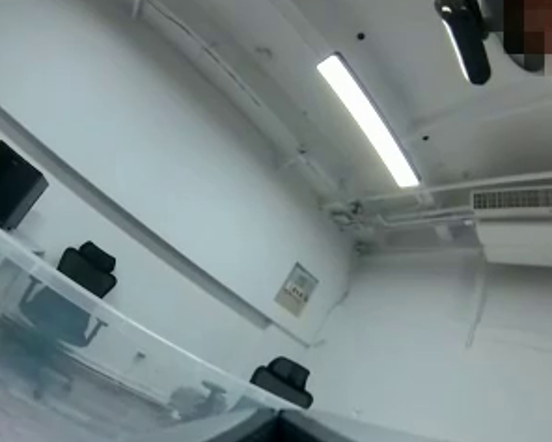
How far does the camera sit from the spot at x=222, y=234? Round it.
283 cm

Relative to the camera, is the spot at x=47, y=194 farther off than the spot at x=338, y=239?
no

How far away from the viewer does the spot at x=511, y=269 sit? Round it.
224 cm

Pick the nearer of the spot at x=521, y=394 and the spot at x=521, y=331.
the spot at x=521, y=394

